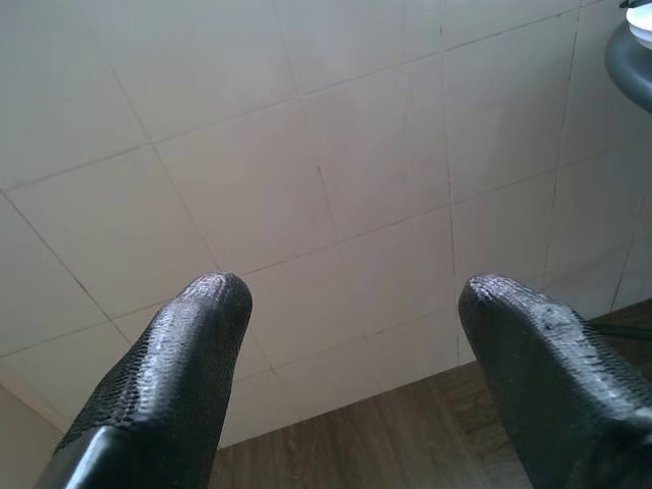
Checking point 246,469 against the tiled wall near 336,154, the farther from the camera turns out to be point 246,469.
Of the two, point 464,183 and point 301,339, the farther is point 301,339.
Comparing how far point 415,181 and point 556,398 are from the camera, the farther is point 415,181.
